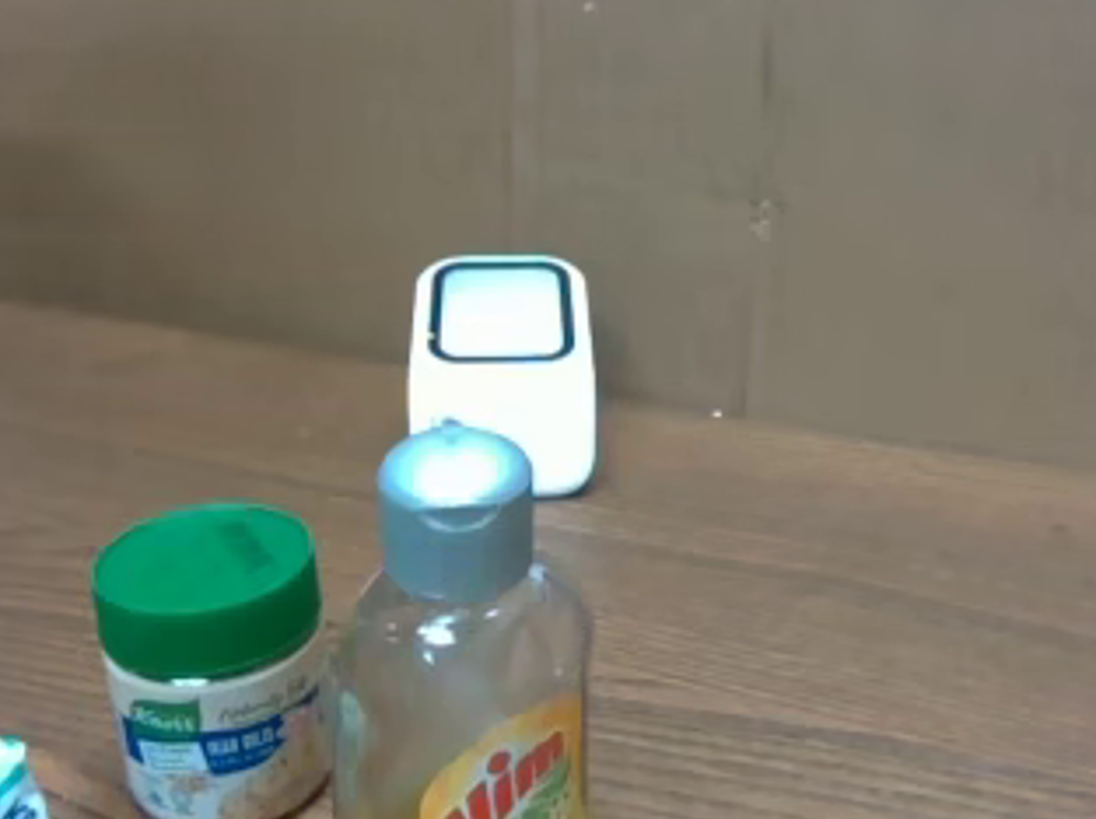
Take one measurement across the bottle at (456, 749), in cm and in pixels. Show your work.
Real span ≈ 5.4 cm
Opposite edges: (334, 749), (583, 749)
Apparent span = 583 − 334 = 249 px
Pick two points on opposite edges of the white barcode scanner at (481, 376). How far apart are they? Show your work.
Real span ≈ 8.8 cm
Opposite edges: (411, 376), (593, 376)
Apparent span = 593 − 411 = 182 px
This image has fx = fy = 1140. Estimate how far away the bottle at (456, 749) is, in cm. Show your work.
Distance = focal length × real span / apparent span = 1140 × 5.4 / 249 = 24.7 cm
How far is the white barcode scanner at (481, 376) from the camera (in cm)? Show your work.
Distance = focal length × real span / apparent span = 1140 × 8.8 / 182 = 55.1 cm
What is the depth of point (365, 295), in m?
0.736
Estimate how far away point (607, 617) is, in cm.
46.7
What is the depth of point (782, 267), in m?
0.614
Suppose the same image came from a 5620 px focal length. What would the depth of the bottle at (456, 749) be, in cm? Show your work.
Distance = focal length × real span / apparent span = 5620 × 5.4 / 249 = 121.9 cm
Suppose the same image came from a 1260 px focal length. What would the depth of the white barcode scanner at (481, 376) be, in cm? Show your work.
Distance = focal length × real span / apparent span = 1260 × 8.8 / 182 = 60.9 cm
